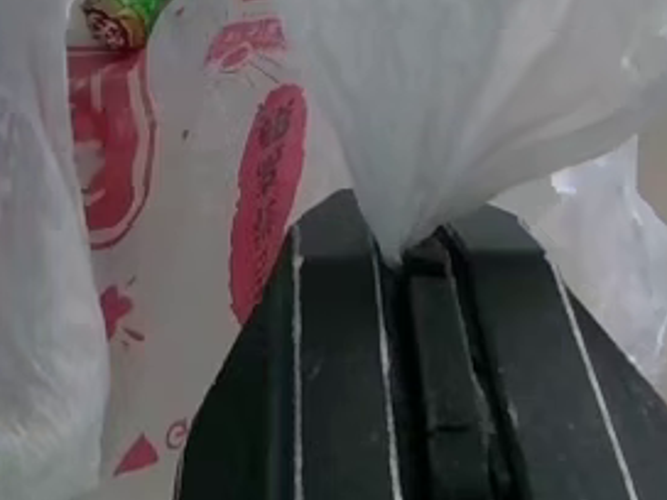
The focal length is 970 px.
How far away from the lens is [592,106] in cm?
8.4

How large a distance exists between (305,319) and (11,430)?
0.387 feet

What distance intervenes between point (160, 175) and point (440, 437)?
0.192m

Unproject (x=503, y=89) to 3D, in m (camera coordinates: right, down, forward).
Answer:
(0.014, -0.013, 0.081)

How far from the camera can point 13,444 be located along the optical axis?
17.2 cm

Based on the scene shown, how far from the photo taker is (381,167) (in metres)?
0.080

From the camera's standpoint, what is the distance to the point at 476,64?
0.081m

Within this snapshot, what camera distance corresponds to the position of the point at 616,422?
0.065 m

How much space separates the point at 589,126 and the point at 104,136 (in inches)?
7.23

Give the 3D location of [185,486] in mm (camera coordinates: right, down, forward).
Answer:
(-10, 15, 63)

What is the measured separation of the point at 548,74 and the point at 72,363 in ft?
0.391

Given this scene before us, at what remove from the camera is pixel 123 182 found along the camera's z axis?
0.245 m

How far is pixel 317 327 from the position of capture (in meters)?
0.069

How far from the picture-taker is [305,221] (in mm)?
81

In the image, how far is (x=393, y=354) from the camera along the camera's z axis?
69mm

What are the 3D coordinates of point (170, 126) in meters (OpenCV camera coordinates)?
(-0.043, -0.032, 0.250)
